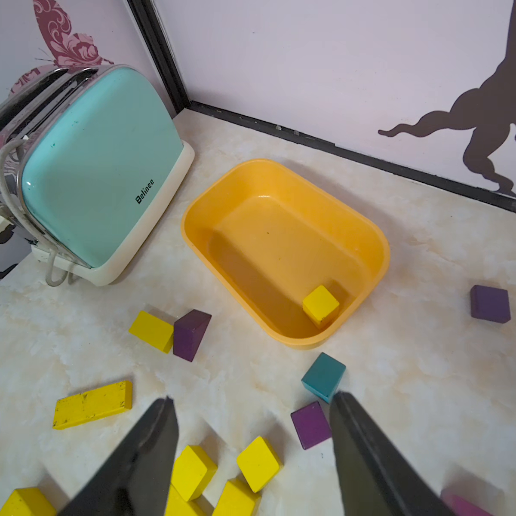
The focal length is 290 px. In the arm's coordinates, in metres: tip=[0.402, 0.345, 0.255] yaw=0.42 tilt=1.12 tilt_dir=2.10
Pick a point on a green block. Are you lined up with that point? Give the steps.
Green block: pixel (321, 379)
Going straight down, the gripper lands at: (303, 460)
Offset right in the image ~ 0.026 m
Offset up in the image ~ 0.061 m
Image right, in the arm's axes = (cos(yaw), sin(yaw)) = (cos(0.42), sin(0.42)) = (0.913, 0.408)
Image up, in the arm's axes = (-sin(yaw), cos(yaw)) = (-0.408, 0.913)
Move = offset right * image right + offset up * image up = 0.026 * (0.913, 0.408) + 0.061 * (-0.408, 0.913) = (-0.001, 0.066) m
New position = tip + move = (0.402, 0.345) + (-0.001, 0.066) = (0.401, 0.411) m
Length of the move = sqrt((-0.001)**2 + 0.066**2) = 0.066 m
Lined up (within 0.02 m)? 0.066 >= 0.02, so no
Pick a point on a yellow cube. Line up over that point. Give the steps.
Yellow cube: pixel (259, 461)
Going straight down, the gripper lands at: (303, 460)
Offset right in the image ~ -0.038 m
Offset up in the image ~ -0.003 m
Image right, in the arm's axes = (cos(yaw), sin(yaw)) = (cos(0.42), sin(0.42)) = (0.913, 0.408)
Image up, in the arm's axes = (-sin(yaw), cos(yaw)) = (-0.408, 0.913)
Move = offset right * image right + offset up * image up = -0.038 * (0.913, 0.408) + (-0.003) * (-0.408, 0.913) = (-0.033, -0.018) m
New position = tip + move = (0.402, 0.345) + (-0.033, -0.018) = (0.369, 0.327) m
Length of the move = sqrt((-0.033)**2 + (-0.018)**2) = 0.038 m
Lined up already (within 0.02 m)? 0.038 >= 0.02, so no
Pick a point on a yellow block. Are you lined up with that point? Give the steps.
Yellow block: pixel (104, 402)
Going straight down, the gripper lands at: (303, 460)
Offset right in the image ~ -0.223 m
Offset up in the image ~ 0.050 m
Image right, in the arm's axes = (cos(yaw), sin(yaw)) = (cos(0.42), sin(0.42)) = (0.913, 0.408)
Image up, in the arm's axes = (-sin(yaw), cos(yaw)) = (-0.408, 0.913)
Move = offset right * image right + offset up * image up = -0.223 * (0.913, 0.408) + 0.050 * (-0.408, 0.913) = (-0.224, -0.045) m
New position = tip + move = (0.402, 0.345) + (-0.224, -0.045) = (0.178, 0.300) m
Length of the move = sqrt((-0.224)**2 + (-0.045)**2) = 0.228 m
Lined up (within 0.02 m)? 0.228 >= 0.02, so no
